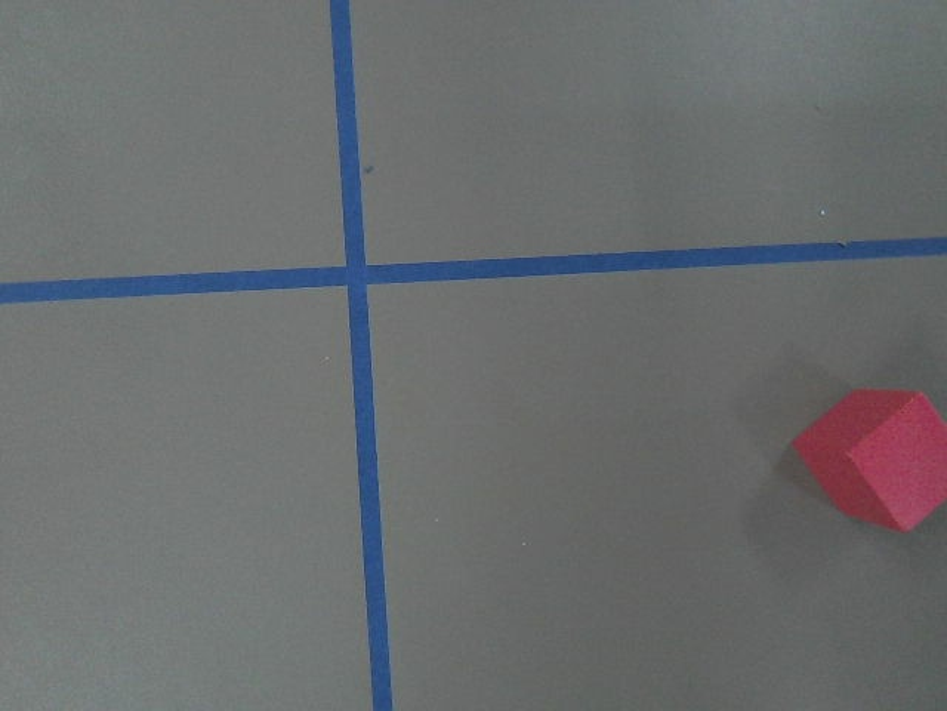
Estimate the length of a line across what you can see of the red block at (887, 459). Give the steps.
Real span ~ 7.0 cm
Opposite edges: (842, 401), (929, 513)
Span in pixels = sqrt((929 - 842)**2 + (513 - 401)**2) = 142 px
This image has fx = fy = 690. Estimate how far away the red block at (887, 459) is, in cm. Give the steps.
Distance from the camera = focal length * real span / span in pixels = 690 * 7.0 / 142 = 34.0 cm
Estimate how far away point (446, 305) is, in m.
0.361
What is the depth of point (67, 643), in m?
0.343
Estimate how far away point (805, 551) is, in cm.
37.9
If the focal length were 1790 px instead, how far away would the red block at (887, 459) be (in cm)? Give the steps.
Distance from the camera = focal length * real span / span in pixels = 1790 * 7.0 / 142 = 88.2 cm
